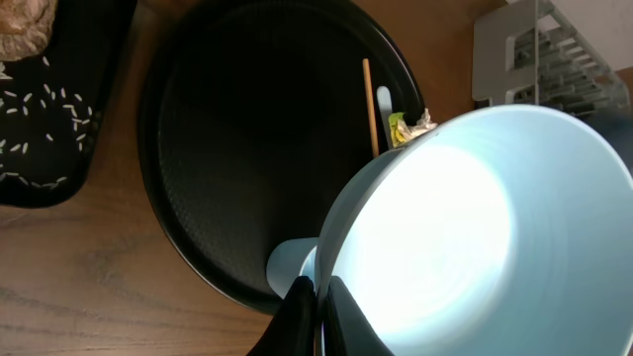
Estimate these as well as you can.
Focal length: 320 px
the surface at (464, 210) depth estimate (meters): 0.137
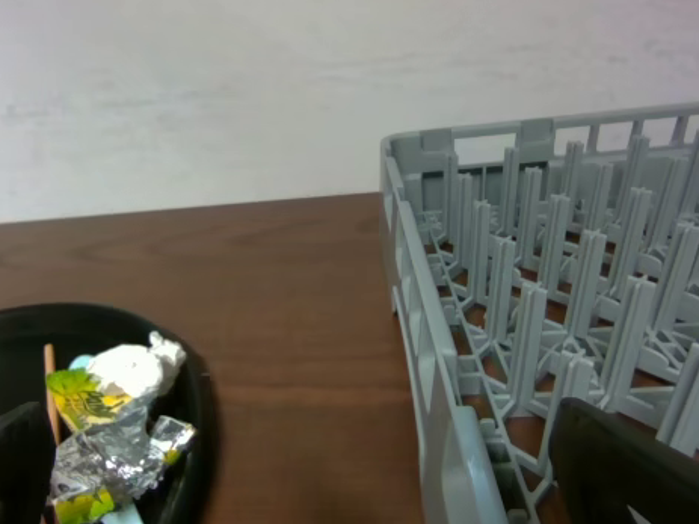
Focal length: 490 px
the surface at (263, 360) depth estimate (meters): 0.365
